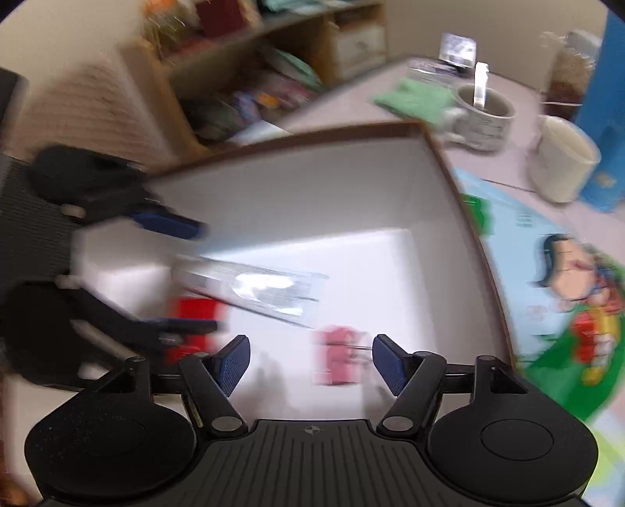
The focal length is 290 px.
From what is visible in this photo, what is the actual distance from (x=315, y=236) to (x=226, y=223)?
7.6cm

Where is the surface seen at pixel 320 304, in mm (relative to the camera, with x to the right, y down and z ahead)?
(7, 26, 223)

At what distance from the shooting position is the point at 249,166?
176 mm

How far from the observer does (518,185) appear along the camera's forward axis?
0.913ft

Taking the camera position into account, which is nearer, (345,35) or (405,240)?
(405,240)

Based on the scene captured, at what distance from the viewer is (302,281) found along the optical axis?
0.763 ft

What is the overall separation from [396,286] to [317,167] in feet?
0.354

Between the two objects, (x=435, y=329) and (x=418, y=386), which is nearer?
(x=418, y=386)

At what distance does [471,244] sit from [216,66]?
1.196 metres

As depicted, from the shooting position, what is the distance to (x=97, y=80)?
19.49 inches

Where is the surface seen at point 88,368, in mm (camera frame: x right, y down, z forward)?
(-96, 43, 94)

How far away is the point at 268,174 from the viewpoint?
18.4cm

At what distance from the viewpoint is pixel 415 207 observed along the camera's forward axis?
0.597 ft

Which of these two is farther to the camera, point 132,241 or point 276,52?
point 276,52

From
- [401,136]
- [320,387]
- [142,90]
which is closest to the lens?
[401,136]

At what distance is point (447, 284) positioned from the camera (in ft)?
0.473

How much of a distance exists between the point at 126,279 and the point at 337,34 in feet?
3.287

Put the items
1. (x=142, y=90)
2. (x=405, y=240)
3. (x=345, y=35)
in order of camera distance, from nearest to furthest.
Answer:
1. (x=405, y=240)
2. (x=142, y=90)
3. (x=345, y=35)

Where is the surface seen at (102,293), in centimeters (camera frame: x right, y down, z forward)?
(-23.2, 2.6, 26.3)

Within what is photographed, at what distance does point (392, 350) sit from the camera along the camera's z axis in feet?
0.364

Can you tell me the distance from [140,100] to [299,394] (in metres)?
0.891

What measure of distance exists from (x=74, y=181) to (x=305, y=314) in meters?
0.182

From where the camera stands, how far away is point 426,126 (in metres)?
0.136
